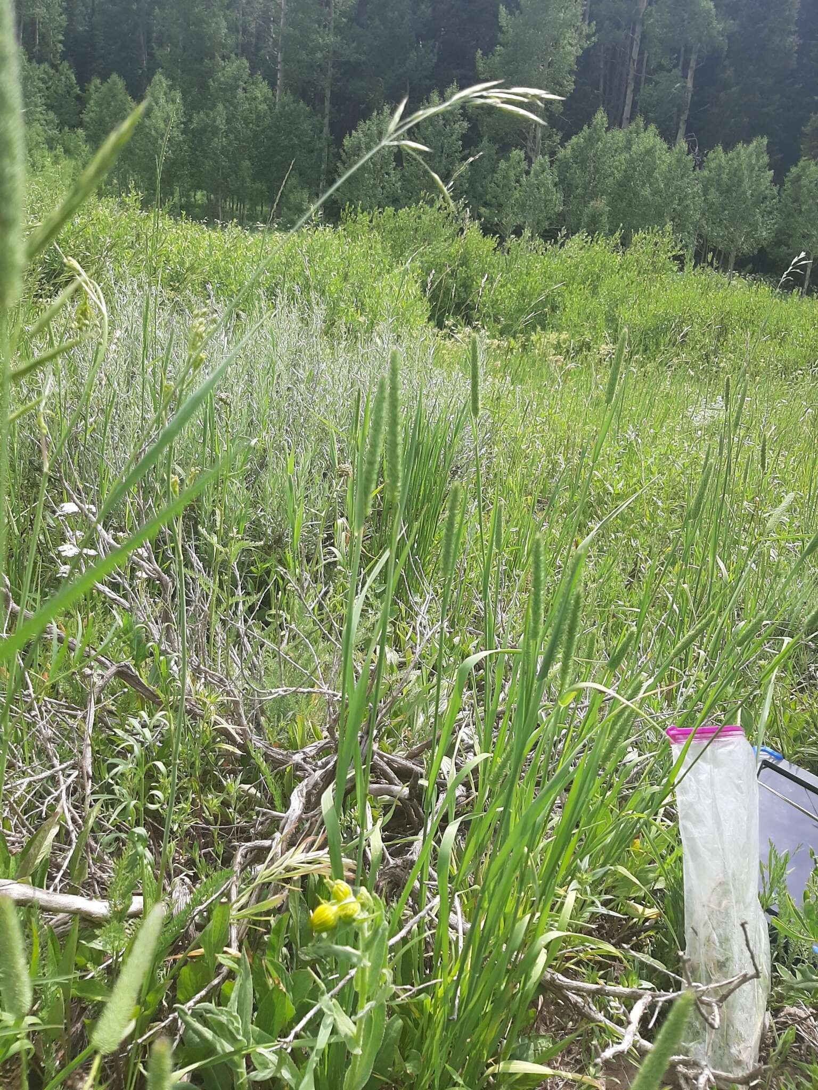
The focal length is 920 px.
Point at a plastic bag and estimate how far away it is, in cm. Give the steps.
Location: (723, 890)
Edges: (713, 729), (733, 1073)
Apparent size = √((733 - 713)² + (1073 - 729)²) = 345 px
Real size ≈ 25.0 cm
Distance = focal length × real size / apparent size = 920 × 25.0 / 345 = 66.7 cm
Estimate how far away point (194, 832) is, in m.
0.75
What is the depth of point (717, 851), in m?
0.67
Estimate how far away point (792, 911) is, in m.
0.71
